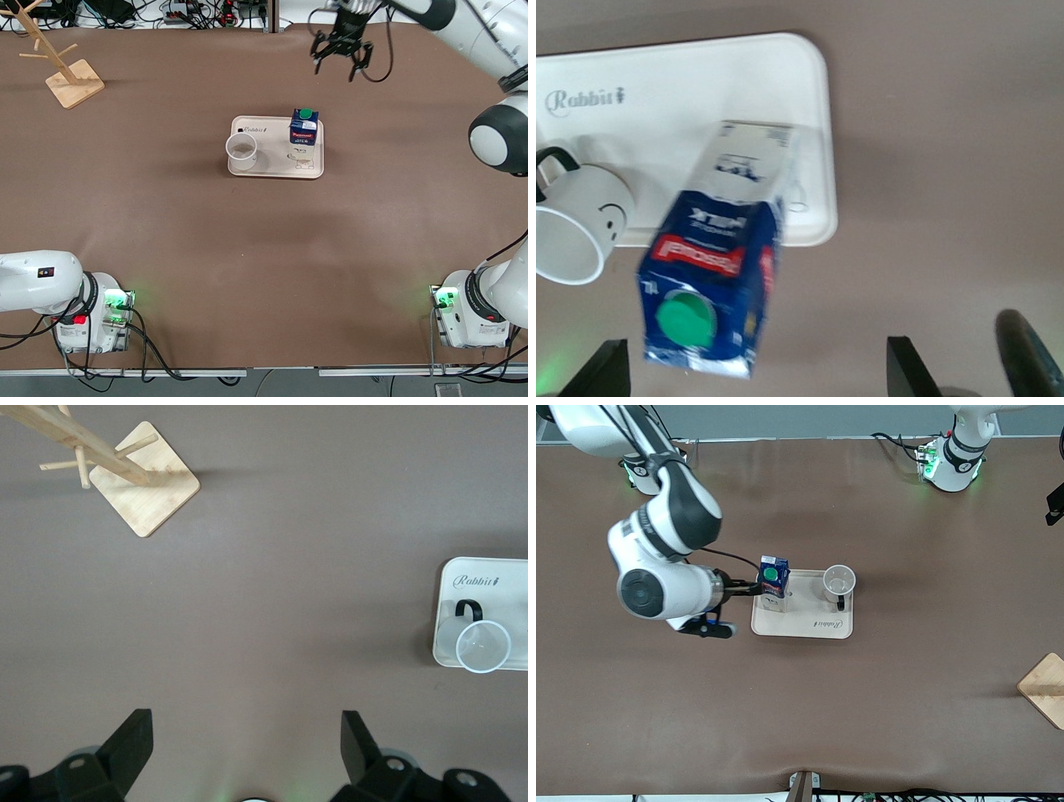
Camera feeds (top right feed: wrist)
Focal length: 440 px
Query: Estimate the distance between the camera and the surface at 762,36. No need to be exact. Reply in plain English.
Result: The surface at 762,36 is at a depth of 0.36 m.
Query: I need to know if the surface at 1016,26 is closer than 0.8 m to the camera. (Y/N)
Result: Y
Query: Please tell me the depth of the surface at 988,209 as seen from the camera. No need to be exact. Reply in plain English.
Result: From the lens, the surface at 988,209 is about 0.43 m away.
Query: Between the milk at 717,273 and the surface at 1060,237, which is at greater depth? Reply in plain English.
Result: Of the milk at 717,273 and the surface at 1060,237, the one farther from the camera is the surface at 1060,237.
Query: Determine whether the surface at 693,344 is located at a distance greater than 0.13 m from the camera. (Y/N)
Result: Y
Query: Tell me the distance from the camera to the surface at 673,283. No need to be exact. Reply in plain English.
Result: Measured from the camera, the surface at 673,283 is 0.25 m away.
